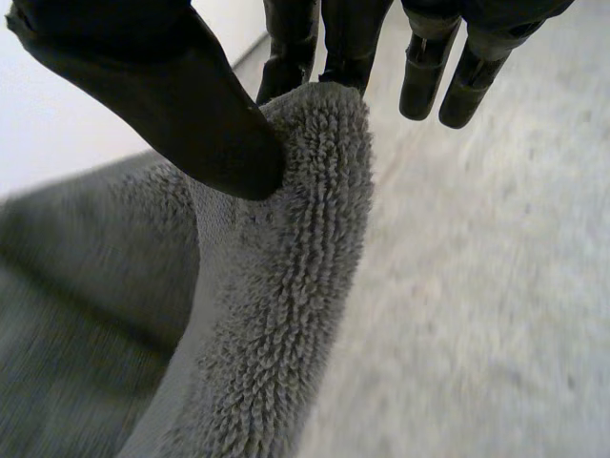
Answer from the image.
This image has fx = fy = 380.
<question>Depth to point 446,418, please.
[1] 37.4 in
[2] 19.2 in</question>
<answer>2</answer>
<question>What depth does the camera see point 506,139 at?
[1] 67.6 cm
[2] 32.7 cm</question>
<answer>1</answer>
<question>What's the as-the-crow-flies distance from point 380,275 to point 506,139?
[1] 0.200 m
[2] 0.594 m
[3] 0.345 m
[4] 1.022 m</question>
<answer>3</answer>
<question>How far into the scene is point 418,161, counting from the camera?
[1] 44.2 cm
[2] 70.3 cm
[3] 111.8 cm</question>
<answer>2</answer>
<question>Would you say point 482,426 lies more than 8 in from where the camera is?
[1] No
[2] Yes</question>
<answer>2</answer>
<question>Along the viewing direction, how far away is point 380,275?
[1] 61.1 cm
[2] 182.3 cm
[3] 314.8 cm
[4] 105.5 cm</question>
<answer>1</answer>
